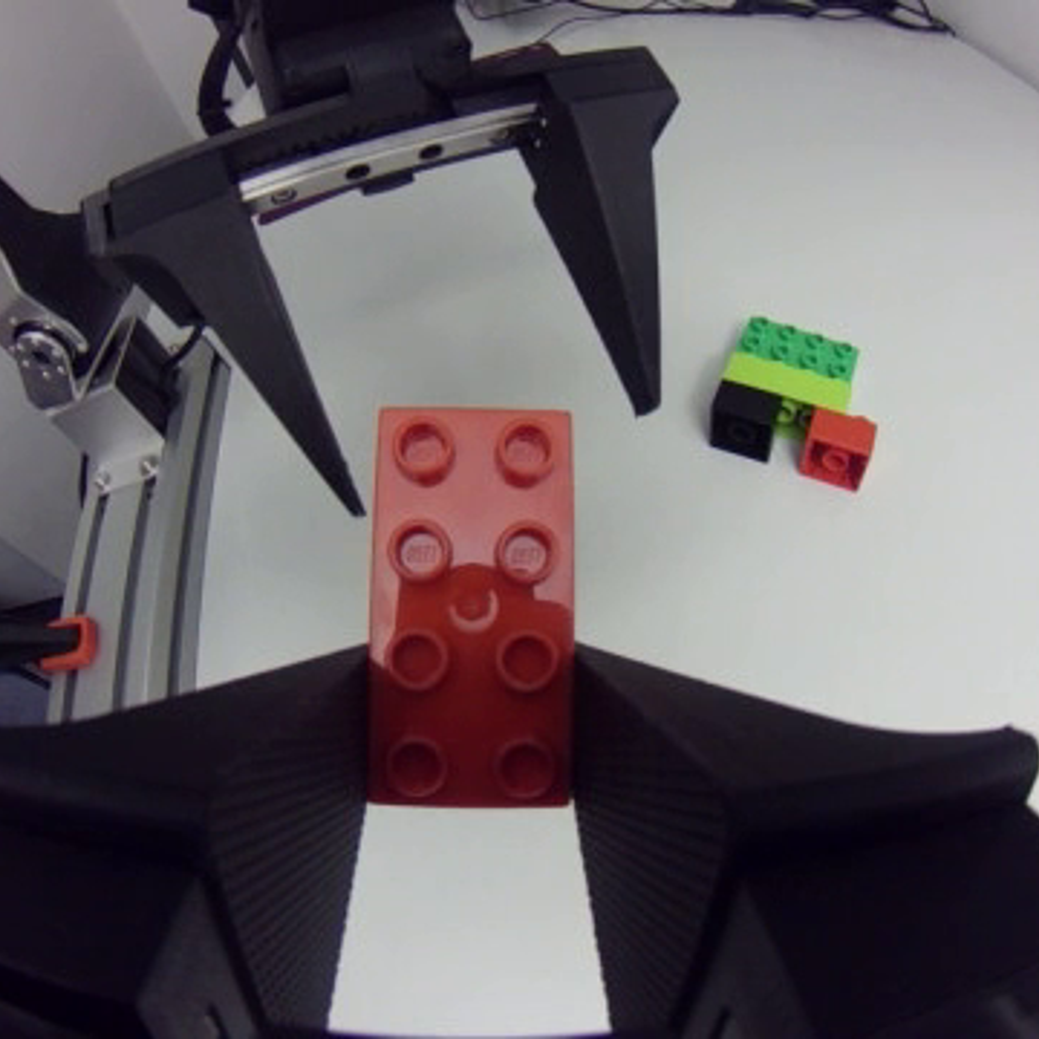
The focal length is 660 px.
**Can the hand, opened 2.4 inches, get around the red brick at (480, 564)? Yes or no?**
Yes.

